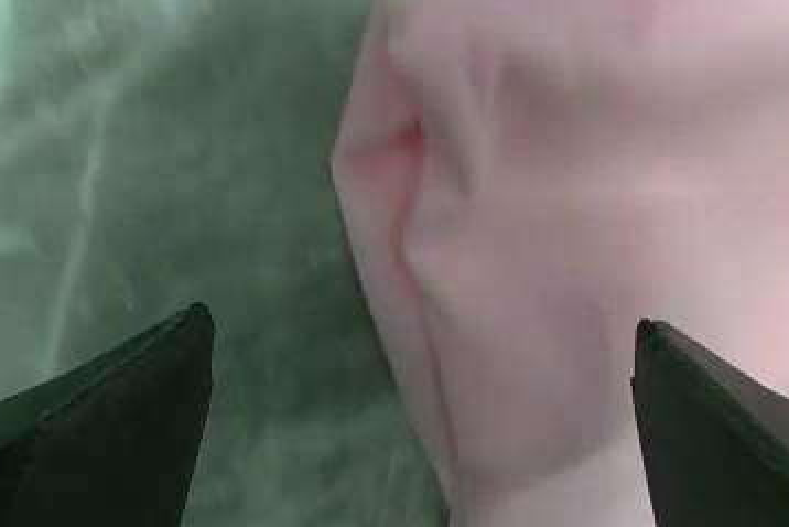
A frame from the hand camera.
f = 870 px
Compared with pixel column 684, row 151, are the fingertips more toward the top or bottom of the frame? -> bottom
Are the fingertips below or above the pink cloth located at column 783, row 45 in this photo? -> below
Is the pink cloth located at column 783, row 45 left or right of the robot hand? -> right
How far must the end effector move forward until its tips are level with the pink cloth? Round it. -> 5 cm
